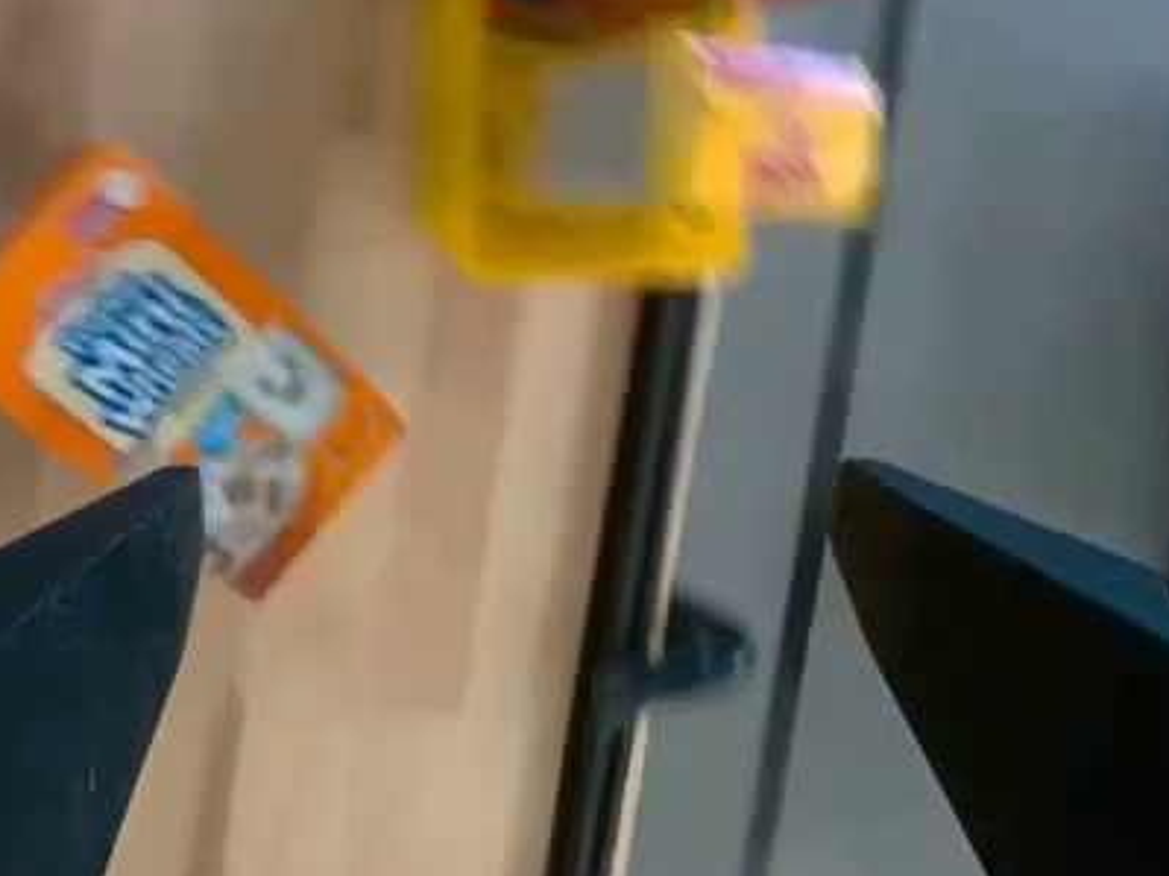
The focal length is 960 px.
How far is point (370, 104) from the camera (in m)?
0.33
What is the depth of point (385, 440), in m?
0.29
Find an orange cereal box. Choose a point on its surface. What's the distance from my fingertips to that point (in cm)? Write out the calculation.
Where the fingertips would meet: pixel (543, 510), depth ≈ 10.9 cm
Orange cereal box: pixel (115, 329), depth ≈ 25.5 cm
Forward = object depth - fingertip depth = 25.5 - 10.9 = 14.6 cm
Right of the fingertips ≈ -10.0 cm
Down from the fingertips ≈ -2.3 cm
Distance = √(forward² + right² + down²) = √(14.6² + (-10.0)² + (-2.3)²) = 17.8 cm
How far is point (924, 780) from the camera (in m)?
1.93
